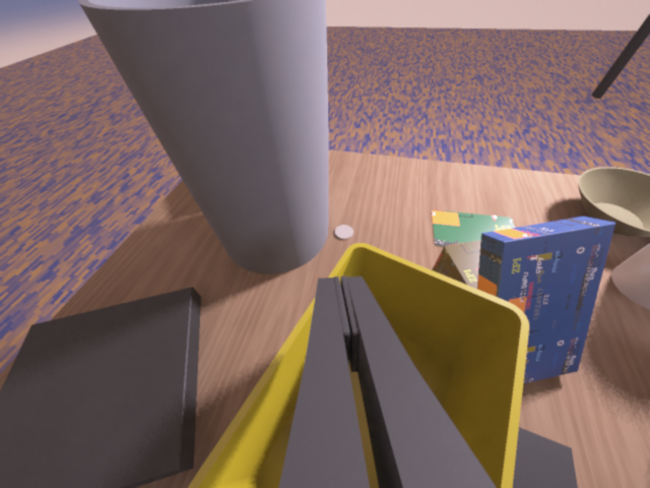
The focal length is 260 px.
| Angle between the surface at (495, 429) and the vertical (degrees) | 0 |
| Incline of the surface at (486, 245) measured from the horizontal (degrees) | 90 |
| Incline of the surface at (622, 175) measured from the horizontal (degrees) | 54 |
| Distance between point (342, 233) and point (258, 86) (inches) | 6.9 |
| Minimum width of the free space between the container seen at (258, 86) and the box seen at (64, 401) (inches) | 1.7 |
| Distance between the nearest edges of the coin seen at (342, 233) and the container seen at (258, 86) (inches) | 0.3 |
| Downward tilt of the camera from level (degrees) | 51 |
